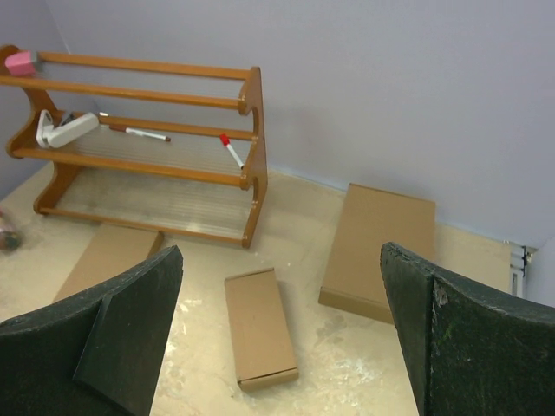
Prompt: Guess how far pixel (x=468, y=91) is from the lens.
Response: 55 cm.

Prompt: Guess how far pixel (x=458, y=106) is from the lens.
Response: 58 cm.

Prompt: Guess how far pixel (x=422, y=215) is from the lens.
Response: 68 cm.

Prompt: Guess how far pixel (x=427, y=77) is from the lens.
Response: 56 cm.

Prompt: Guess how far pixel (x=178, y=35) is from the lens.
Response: 71 cm.

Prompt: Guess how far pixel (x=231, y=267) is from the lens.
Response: 69 cm.

